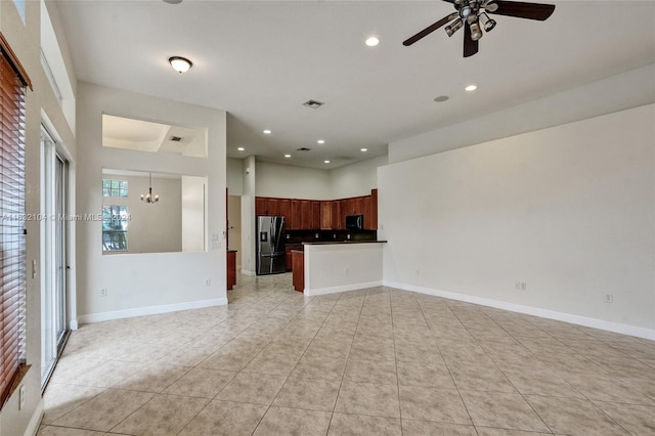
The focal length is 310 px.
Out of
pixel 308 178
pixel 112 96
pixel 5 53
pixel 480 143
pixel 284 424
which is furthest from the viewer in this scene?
pixel 308 178

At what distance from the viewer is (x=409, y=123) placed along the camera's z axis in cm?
607

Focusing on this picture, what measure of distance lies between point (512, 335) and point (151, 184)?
27.3ft

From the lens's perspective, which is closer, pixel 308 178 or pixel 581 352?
pixel 581 352

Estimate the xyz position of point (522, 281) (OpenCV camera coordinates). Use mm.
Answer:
(3056, 1003, 4902)

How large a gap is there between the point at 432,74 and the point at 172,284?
490 centimetres

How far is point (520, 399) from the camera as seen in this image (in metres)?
2.41

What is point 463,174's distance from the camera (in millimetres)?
5699

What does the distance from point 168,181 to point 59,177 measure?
449 cm

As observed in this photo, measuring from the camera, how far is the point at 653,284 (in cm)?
374

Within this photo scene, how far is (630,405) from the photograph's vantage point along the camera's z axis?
232 cm

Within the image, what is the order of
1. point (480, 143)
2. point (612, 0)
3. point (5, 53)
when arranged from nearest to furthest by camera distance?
point (5, 53)
point (612, 0)
point (480, 143)

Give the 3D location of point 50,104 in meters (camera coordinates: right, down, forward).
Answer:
(-2.37, -0.97, 2.68)

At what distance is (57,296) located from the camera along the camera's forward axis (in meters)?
3.68

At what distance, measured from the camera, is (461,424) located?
211 cm

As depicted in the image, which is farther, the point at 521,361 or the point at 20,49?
the point at 521,361

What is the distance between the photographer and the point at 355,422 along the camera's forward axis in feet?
7.04

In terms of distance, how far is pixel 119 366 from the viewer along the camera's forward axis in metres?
2.99

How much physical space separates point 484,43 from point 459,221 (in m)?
3.13

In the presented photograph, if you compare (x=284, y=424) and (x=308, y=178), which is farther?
(x=308, y=178)

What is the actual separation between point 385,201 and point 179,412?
5759mm

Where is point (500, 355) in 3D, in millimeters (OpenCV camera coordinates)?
(1793, 1423, 3232)

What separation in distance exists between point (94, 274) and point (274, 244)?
4.95 m
